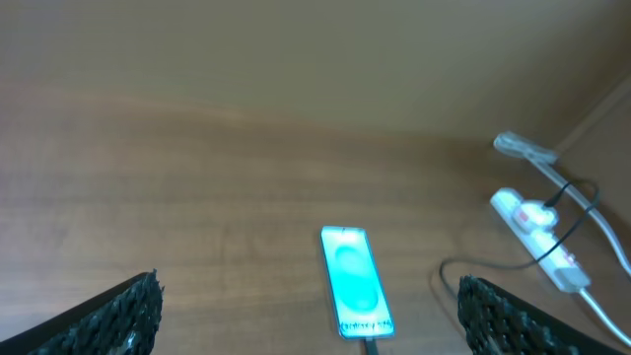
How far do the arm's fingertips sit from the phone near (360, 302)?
Roughly 0.313 m
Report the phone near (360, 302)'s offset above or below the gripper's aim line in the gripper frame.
Down: 0.229 m
